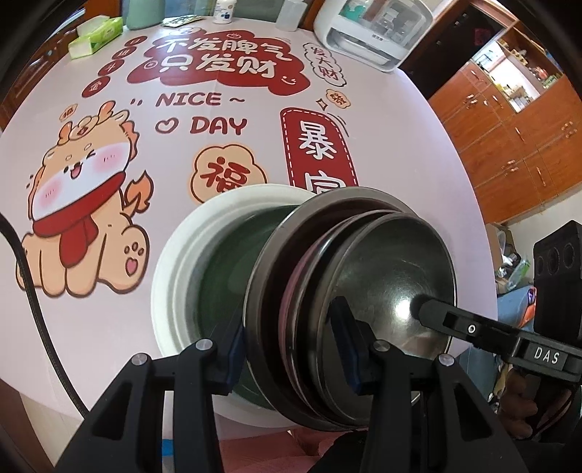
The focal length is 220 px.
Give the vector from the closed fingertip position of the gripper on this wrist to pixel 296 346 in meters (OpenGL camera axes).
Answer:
(0.003, -0.008, 0.041)

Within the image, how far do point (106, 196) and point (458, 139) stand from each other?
223.9 cm

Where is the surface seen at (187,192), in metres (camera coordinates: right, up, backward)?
(-0.102, 0.055, -0.204)

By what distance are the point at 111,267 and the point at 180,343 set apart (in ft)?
0.323

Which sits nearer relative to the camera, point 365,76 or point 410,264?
point 410,264

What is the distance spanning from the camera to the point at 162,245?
183 mm

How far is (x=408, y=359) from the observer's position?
72 mm

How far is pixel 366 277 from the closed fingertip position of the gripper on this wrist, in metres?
0.050

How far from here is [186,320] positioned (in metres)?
0.158

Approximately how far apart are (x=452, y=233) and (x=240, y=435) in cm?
44.2

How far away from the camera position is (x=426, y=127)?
1.424 ft

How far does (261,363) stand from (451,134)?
2257 mm

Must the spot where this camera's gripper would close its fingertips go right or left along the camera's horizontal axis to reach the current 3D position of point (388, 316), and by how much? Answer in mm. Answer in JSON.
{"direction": "right", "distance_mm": 66}

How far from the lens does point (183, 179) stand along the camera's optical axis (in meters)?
0.207

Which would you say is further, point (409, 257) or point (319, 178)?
point (319, 178)

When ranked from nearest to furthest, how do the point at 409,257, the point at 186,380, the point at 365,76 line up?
the point at 186,380 < the point at 409,257 < the point at 365,76

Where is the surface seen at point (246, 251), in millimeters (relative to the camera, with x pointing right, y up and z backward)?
(-35, -4, -180)

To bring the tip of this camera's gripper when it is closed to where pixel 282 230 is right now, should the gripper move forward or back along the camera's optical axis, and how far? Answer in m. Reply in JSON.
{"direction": "back", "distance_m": 0.021}

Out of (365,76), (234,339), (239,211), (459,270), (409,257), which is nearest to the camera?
(234,339)

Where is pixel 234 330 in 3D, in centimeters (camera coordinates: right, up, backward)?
(-2.4, -3.6, -9.0)

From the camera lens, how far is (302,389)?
8.7 cm

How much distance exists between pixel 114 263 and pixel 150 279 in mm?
43

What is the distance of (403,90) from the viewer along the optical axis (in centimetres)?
47.3

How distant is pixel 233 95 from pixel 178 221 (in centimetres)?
20.5

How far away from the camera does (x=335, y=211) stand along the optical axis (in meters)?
0.120

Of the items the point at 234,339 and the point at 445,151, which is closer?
the point at 234,339

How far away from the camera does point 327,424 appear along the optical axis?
3.79 inches
